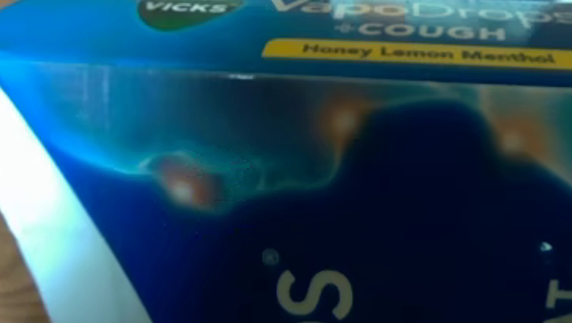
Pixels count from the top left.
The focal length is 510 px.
I'd like the distance from the camera to the surface at (218, 287). [cm] Answer in a sentence. Answer: The distance from the camera to the surface at (218, 287) is 5.6 cm.
I'd like the distance from the camera to the surface at (212, 233). [cm] Answer in a sentence. Answer: The distance from the camera to the surface at (212, 233) is 5.3 cm.
I'd like the distance from the camera to the surface at (512, 236). [cm] Answer in a sentence. Answer: The distance from the camera to the surface at (512, 236) is 4.7 cm.
I'd like the distance from the camera to the surface at (324, 265). [cm] Answer in a sentence. Answer: The distance from the camera to the surface at (324, 265) is 5.2 cm.
I'd like the distance from the camera to the surface at (63, 130). [cm] Answer in a sentence. Answer: The distance from the camera to the surface at (63, 130) is 5.1 cm.
I'd like the distance from the camera to the surface at (0, 309). [cm] Answer in a sentence. Answer: The distance from the camera to the surface at (0, 309) is 32.2 cm.
Tell me how far into the scene the surface at (19, 141) sits, measured from the camera. [cm] Answer in a sentence. Answer: From where the picture was taken, the surface at (19, 141) is about 5.3 cm away.
If you stretched a string from the surface at (324, 265) straight to the surface at (512, 236), how long would it be, in cm? Answer in a sentence. Answer: Between the surface at (324, 265) and the surface at (512, 236), the distance is 1.8 cm.
